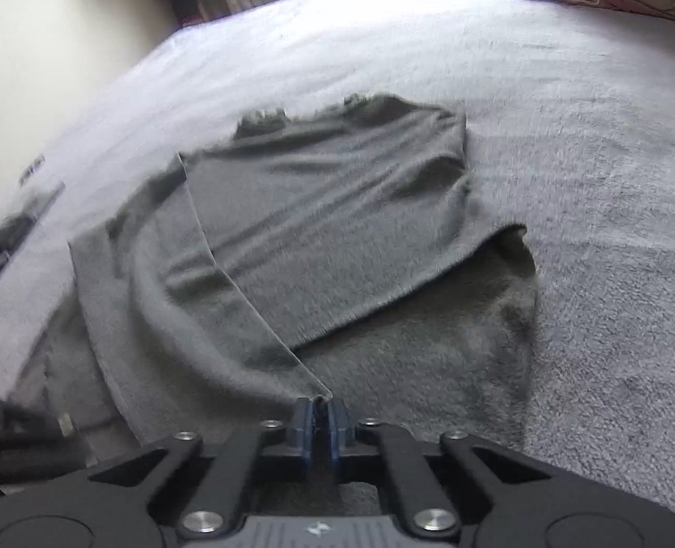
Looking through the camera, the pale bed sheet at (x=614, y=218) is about 19.7 centimeters away.
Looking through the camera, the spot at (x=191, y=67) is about 86.3 centimeters away.
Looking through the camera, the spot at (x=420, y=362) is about 17.3 centimeters away.
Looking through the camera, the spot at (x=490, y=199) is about 23.6 centimeters away.
